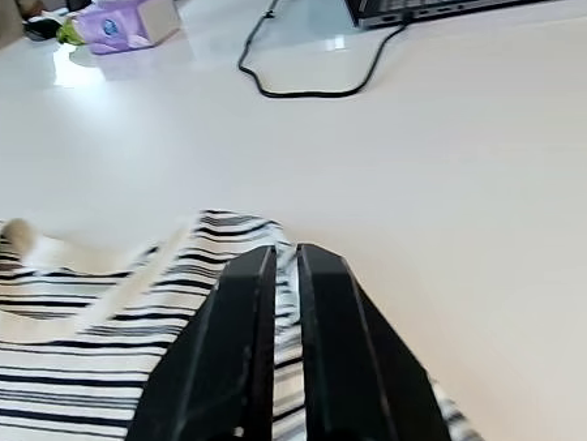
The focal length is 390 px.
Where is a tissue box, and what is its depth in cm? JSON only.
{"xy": [135, 21], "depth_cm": 57.3}
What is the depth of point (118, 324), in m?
0.21
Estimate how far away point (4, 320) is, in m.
0.23
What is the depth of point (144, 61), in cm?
59.2
